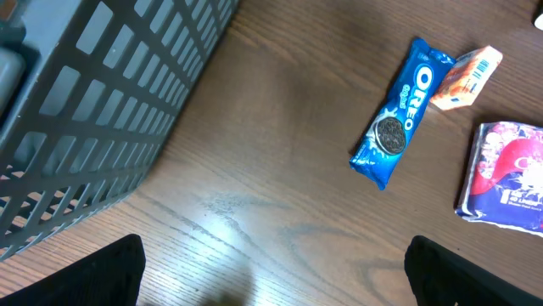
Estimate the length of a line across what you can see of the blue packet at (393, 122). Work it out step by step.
Physical span ≈ 18.9 cm
Endpoints: (365, 174), (435, 49)
Span in the image = sqrt((435 - 365)^2 + (174 - 49)^2) = 143 px
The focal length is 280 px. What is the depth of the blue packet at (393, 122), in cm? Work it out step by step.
Distance from the camera = focal length * physical span / span in the image = 280 * 18.9 / 143 = 37.0 cm
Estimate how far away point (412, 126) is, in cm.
34.7
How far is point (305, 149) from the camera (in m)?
0.37
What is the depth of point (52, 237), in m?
0.36
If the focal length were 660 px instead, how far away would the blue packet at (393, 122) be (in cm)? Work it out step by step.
Distance from the camera = focal length * physical span / span in the image = 660 * 18.9 / 143 = 87.2 cm
